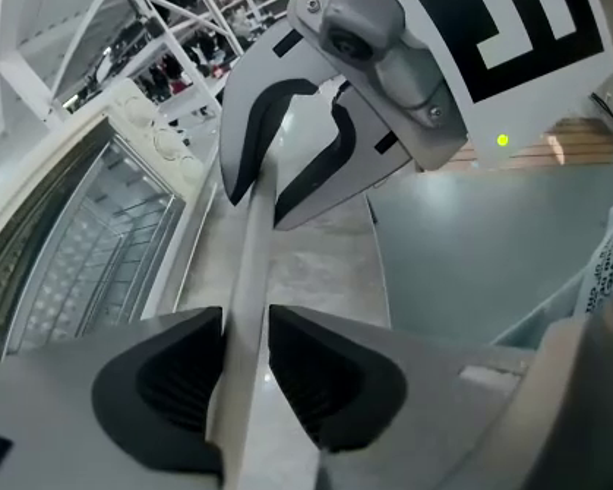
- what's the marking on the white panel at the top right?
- It has a bold black blocky pattern on white, like part of a fiducial marker.
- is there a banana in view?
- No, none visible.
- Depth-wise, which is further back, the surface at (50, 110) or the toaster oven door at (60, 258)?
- The surface at (50, 110)
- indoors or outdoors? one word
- Indoors
